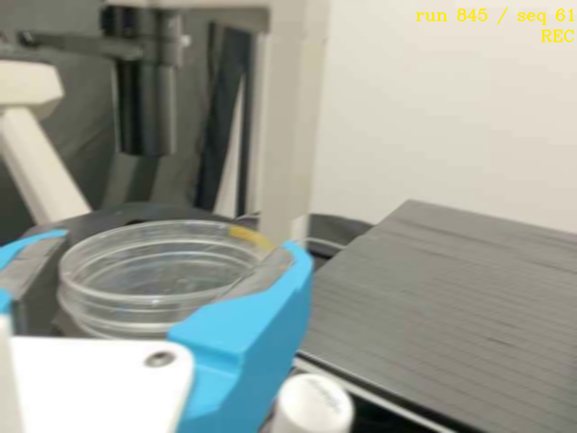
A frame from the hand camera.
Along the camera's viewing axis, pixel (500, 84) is 86.4 centimeters out.
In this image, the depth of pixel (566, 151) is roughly 83.3 centimeters.
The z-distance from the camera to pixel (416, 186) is 99.5 centimeters.
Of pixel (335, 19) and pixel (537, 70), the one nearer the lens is pixel (537, 70).
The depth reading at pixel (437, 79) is 92.1 centimeters.
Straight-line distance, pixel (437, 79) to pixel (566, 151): 30.4 centimeters.
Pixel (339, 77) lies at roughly 102.4 centimeters from the camera.
